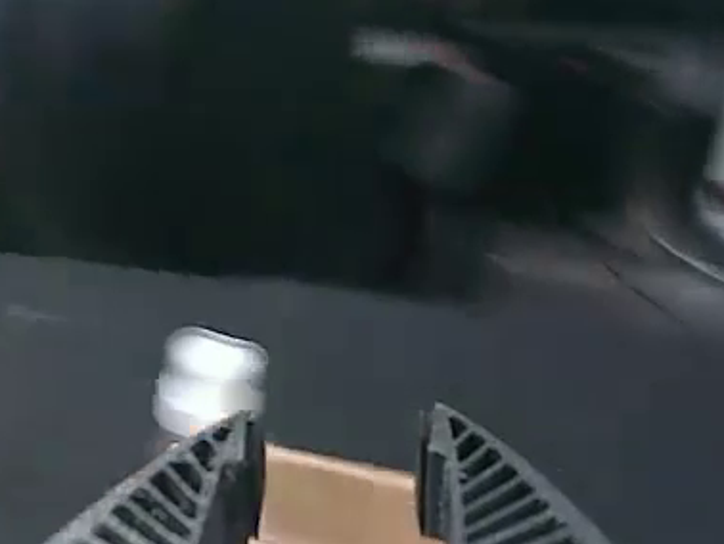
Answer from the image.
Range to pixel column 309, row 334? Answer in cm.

Estimated at 48.0 cm.

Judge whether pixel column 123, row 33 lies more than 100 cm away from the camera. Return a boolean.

false

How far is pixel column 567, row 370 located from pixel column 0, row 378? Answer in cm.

Just about 30.6 cm.

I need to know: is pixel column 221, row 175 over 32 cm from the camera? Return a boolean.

true

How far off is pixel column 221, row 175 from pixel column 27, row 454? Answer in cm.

Straight line: 36.8 cm.

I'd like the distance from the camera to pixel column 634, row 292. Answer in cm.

159.4 cm.

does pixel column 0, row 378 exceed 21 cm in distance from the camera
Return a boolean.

true

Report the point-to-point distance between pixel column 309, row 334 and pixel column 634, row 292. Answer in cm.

I'd say 123.1 cm.

